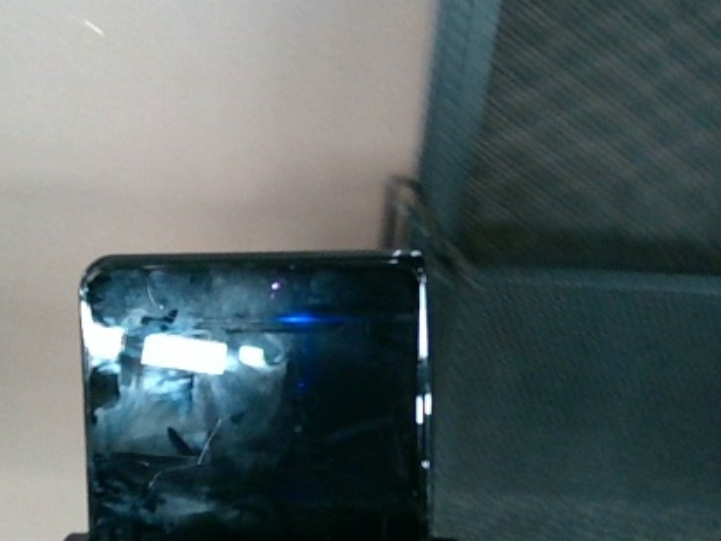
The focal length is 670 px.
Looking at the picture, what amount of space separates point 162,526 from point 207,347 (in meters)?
0.037

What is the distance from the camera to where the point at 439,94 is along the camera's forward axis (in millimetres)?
264

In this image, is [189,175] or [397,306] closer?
[397,306]

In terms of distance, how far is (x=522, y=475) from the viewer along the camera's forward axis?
1.259ft

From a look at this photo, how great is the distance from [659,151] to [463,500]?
21.6 centimetres

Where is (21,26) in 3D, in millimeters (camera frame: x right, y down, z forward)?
(-162, -116, 316)

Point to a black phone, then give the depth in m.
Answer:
(255, 422), 0.128 m

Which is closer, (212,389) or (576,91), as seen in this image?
(212,389)

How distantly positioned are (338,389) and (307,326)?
1.3cm

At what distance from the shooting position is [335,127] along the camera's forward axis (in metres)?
0.338

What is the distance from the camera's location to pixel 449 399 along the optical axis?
37.2cm

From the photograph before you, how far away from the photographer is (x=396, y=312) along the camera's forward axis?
0.419 feet

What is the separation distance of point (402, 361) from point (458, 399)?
25.5 centimetres

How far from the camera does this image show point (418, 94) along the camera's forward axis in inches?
13.24

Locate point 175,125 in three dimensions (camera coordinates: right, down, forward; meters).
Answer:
(-0.092, -0.072, 0.334)

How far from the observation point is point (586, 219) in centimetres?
35.9

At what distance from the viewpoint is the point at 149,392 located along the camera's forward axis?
12.8 centimetres

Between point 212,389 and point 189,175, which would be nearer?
point 212,389
